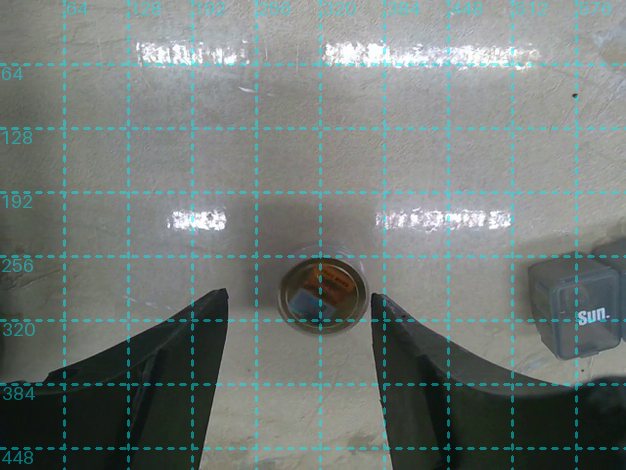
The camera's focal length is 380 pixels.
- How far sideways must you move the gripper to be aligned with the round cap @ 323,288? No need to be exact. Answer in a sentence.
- Centering the tool tip on the round cap @ 323,288 calls for a sideways translation of 1 cm right.
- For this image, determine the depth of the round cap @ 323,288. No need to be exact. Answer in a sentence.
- The z-distance from the camera to the round cap @ 323,288 is 16 cm.
